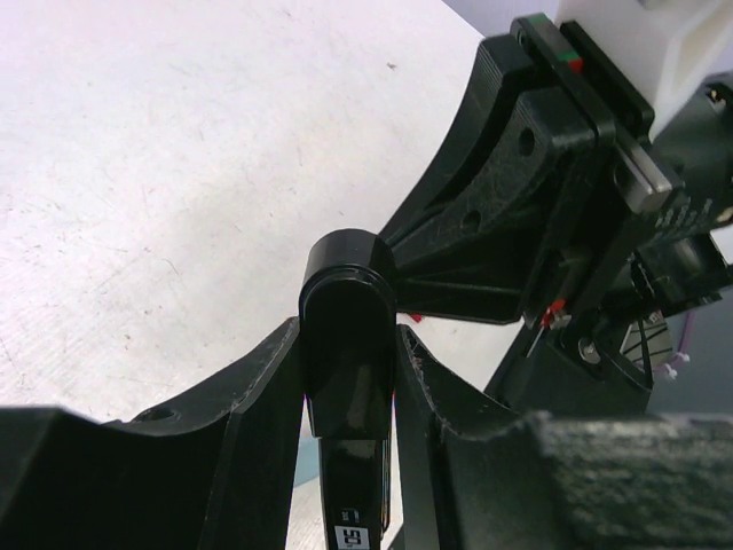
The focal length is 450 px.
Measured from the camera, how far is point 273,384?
3.79 inches

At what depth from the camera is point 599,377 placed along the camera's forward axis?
0.479 m

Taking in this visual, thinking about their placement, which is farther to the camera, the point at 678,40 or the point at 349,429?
the point at 349,429

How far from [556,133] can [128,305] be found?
0.351 metres

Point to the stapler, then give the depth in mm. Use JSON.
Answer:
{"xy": [347, 402], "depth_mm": 137}

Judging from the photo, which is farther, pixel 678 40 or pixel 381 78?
pixel 381 78

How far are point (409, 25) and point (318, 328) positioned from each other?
2.007 ft

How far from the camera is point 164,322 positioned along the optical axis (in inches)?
14.46

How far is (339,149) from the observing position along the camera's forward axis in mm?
492

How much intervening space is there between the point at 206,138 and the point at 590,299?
1.302 feet

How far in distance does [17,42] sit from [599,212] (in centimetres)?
52.9

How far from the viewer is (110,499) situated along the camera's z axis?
4.3cm

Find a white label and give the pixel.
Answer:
(349, 536)

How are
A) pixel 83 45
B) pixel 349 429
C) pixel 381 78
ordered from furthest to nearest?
pixel 381 78 > pixel 83 45 > pixel 349 429

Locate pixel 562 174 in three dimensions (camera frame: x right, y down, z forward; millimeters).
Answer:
(55, -29, 124)

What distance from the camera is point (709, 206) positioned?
0.147 m

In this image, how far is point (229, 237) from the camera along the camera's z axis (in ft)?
1.356

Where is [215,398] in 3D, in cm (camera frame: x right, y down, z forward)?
(-2.7, 2.2, 8.3)

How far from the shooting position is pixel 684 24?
0.331 feet
